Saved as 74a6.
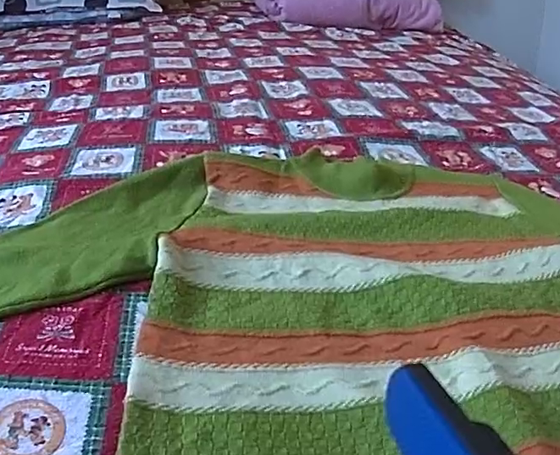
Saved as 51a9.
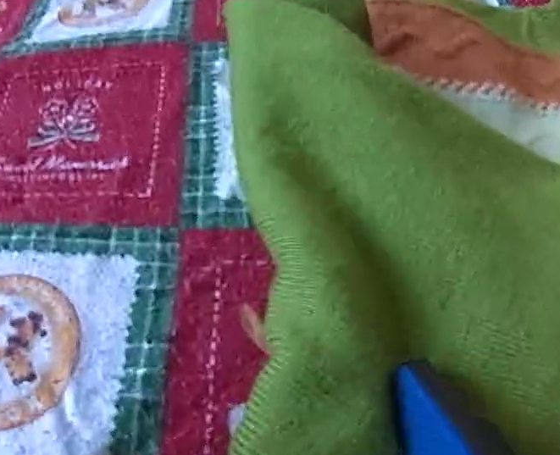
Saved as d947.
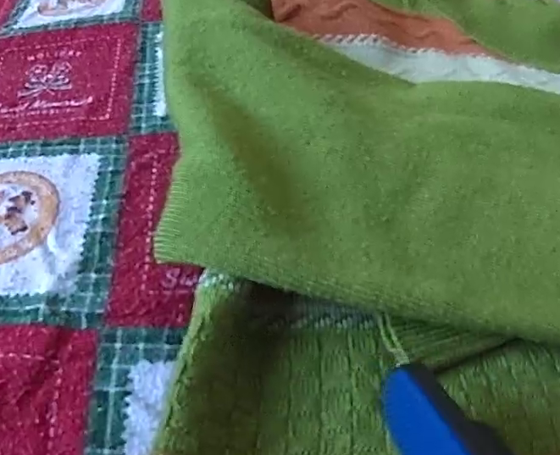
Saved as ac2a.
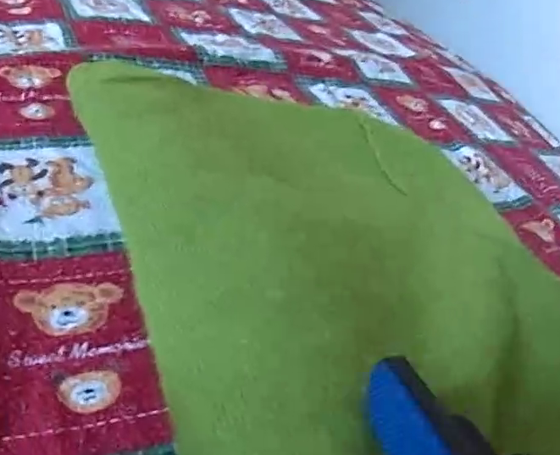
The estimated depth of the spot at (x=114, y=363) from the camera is 18 cm.
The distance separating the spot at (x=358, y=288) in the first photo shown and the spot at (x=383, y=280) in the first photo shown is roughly 2 cm.
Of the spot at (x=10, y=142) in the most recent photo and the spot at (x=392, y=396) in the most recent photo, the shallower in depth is the spot at (x=392, y=396) in the most recent photo.
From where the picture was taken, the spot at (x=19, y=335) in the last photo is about 17 cm away.
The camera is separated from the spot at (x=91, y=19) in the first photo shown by 140 cm.
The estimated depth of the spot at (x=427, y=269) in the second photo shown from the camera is 12 cm.
